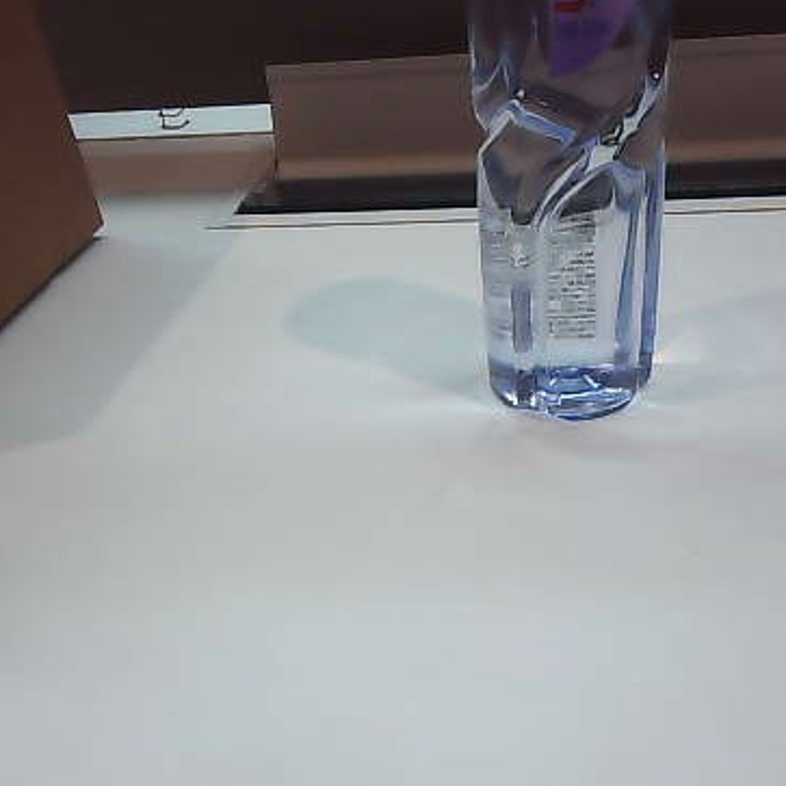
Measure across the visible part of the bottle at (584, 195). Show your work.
Physical size ≈ 6.1 cm
Endpoints: (477, 195), (663, 195)
Size in pixels = 663 − 477 = 186 px
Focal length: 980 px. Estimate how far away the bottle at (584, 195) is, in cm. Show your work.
Distance from the camera = focal length × physical size / size in pixels = 980 × 6.1 / 186 = 32.1 cm
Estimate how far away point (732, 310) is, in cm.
41.1
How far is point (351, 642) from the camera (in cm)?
28.0
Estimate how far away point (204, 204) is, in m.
0.563
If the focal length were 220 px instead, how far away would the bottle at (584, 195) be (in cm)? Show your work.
Distance from the camera = focal length × physical size / size in pixels = 220 × 6.1 / 186 = 7.2 cm
